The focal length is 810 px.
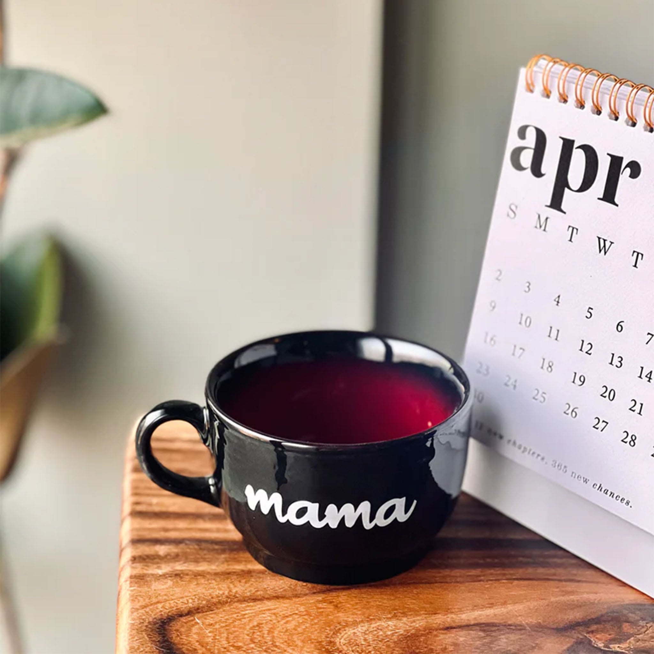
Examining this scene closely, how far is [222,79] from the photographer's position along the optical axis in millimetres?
536

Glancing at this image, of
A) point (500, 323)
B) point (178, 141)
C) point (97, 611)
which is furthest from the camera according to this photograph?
point (97, 611)

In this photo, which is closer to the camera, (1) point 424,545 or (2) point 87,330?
(1) point 424,545

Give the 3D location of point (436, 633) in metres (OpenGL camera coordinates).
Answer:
(0.05, -0.13, -0.34)

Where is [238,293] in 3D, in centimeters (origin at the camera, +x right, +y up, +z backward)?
(-6, 2, -60)

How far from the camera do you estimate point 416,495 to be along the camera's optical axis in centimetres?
34

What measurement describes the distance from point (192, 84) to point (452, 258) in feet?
0.68

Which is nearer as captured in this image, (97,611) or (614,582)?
(614,582)

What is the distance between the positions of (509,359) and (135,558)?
0.67 feet

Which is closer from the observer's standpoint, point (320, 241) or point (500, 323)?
point (500, 323)

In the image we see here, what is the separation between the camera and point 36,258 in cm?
60

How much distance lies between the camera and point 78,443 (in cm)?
66

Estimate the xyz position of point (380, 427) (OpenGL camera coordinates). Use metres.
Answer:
(0.03, -0.05, -0.43)

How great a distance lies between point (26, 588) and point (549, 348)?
1.85 ft

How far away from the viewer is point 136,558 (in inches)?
15.3

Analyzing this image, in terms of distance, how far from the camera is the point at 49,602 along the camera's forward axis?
731 millimetres

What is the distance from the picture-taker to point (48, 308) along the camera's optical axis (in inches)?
23.8

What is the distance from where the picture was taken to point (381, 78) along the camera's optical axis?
1.70 feet

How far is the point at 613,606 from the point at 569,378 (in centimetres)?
10

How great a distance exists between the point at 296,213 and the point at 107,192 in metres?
0.14

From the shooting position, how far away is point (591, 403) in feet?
1.18

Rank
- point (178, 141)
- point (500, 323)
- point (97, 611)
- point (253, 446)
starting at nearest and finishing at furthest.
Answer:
1. point (253, 446)
2. point (500, 323)
3. point (178, 141)
4. point (97, 611)

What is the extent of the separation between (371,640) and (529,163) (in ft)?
0.73
